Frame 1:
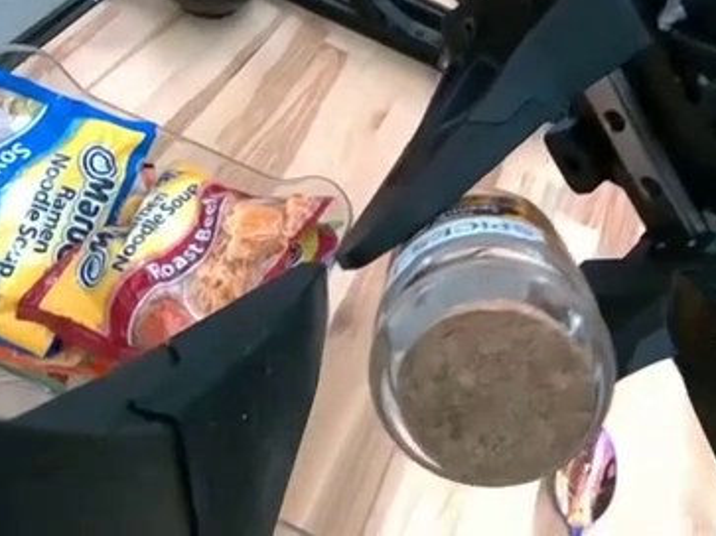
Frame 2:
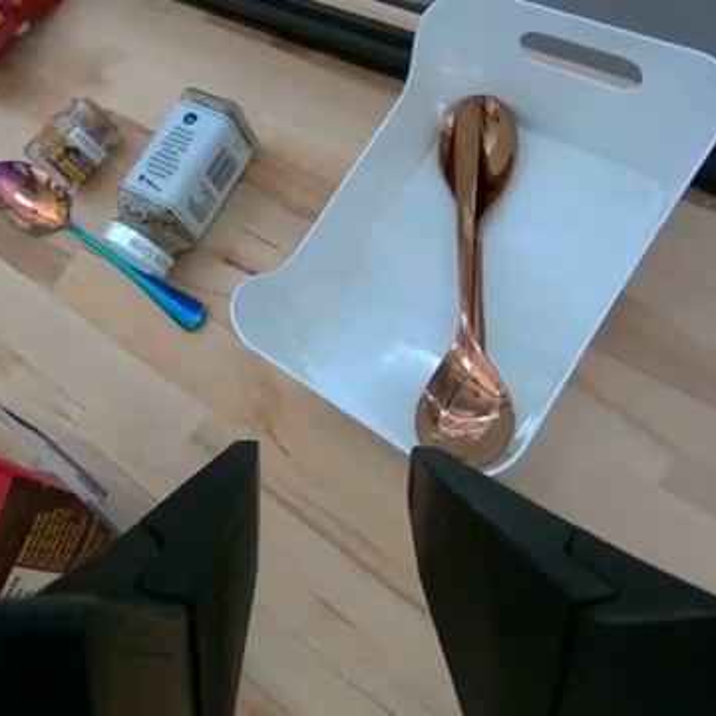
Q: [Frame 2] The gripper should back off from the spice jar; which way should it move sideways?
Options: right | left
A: right
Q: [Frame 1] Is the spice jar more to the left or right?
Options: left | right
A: right
